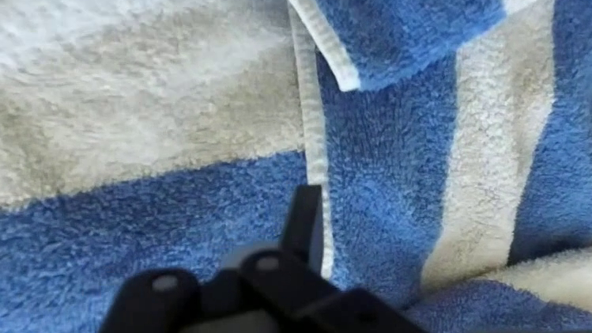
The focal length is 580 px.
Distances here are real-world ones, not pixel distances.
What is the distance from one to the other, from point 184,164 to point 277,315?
11.1cm

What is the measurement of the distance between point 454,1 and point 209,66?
9.5cm

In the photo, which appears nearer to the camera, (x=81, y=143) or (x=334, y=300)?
(x=334, y=300)

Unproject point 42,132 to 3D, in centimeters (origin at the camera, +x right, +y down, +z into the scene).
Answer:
(-7.4, -1.0, 18.2)

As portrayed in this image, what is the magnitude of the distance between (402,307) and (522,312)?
6.5 cm

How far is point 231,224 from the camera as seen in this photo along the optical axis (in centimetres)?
21.9

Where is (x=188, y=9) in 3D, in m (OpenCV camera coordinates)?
(-0.034, -0.051, 0.190)

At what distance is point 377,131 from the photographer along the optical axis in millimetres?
231

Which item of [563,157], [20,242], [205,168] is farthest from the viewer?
[563,157]

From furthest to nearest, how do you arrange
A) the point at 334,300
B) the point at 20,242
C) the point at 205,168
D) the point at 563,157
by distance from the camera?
the point at 563,157 > the point at 205,168 > the point at 20,242 > the point at 334,300

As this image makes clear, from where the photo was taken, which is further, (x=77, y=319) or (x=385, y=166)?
(x=385, y=166)

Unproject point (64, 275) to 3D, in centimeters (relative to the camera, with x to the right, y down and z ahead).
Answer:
(-7.0, 3.3, 19.2)

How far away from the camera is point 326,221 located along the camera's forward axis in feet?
0.759

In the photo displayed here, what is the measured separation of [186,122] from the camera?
204mm

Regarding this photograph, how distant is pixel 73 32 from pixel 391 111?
11.9 cm

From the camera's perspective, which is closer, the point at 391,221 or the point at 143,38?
the point at 143,38

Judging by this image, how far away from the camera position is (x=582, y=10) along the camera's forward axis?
0.272 m

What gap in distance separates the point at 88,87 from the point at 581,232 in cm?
26.5

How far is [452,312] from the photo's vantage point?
0.268 m

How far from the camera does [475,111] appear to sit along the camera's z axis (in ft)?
0.825

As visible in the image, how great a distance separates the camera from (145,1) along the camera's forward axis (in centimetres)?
18.2

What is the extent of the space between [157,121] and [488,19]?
130 mm

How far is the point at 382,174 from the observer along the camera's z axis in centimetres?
23.6
